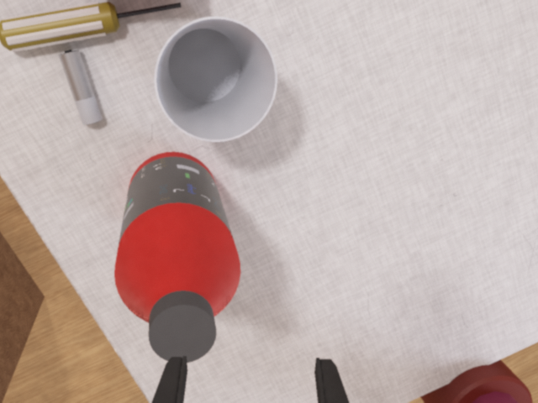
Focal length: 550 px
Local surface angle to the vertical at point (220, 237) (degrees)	27 degrees
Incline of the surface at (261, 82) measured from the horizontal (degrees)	85 degrees
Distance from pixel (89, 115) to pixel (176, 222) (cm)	14.2cm
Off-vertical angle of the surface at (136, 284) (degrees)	28 degrees
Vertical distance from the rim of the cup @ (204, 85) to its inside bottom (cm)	9.0cm
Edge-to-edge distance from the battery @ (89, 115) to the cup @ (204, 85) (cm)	5.3cm
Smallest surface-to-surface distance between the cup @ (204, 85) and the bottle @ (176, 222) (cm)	3.2cm
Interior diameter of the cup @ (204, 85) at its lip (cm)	6.8cm
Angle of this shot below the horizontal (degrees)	68 degrees
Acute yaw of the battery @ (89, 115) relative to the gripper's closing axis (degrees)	76 degrees
